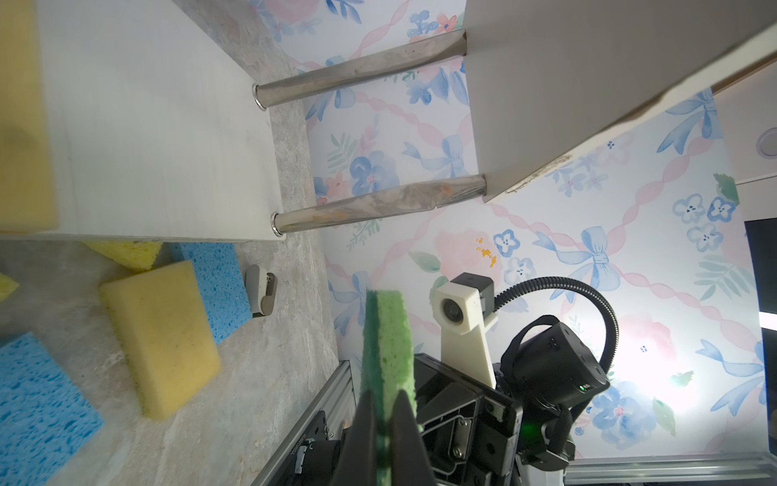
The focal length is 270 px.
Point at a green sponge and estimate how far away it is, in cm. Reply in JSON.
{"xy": [387, 358], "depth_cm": 9.4}
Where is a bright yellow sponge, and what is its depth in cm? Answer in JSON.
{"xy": [155, 306], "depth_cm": 23.2}
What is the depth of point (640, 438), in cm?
62.4
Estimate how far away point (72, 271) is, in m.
0.196
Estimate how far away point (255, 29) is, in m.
0.506
